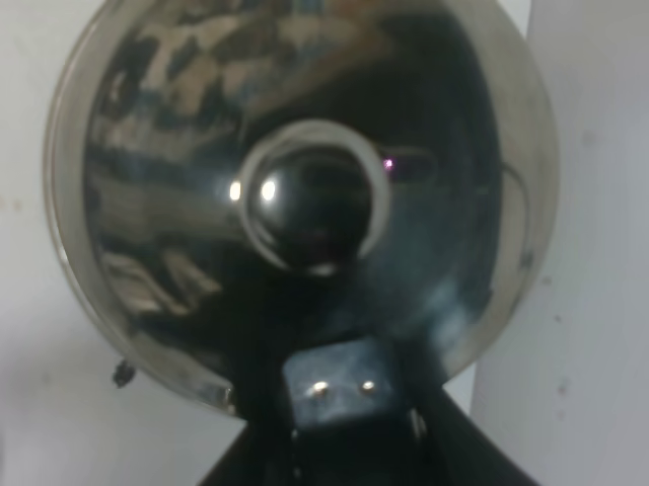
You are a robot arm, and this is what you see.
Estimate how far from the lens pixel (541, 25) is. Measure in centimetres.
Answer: 31.4cm
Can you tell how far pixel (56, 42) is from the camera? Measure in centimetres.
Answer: 15.3cm
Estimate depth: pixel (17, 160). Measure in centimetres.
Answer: 15.5cm
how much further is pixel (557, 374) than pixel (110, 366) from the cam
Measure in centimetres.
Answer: 16.4cm
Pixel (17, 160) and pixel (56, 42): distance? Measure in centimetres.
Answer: 3.1cm
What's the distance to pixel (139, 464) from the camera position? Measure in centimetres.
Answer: 20.9cm
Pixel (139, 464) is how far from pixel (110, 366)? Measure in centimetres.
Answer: 4.2cm
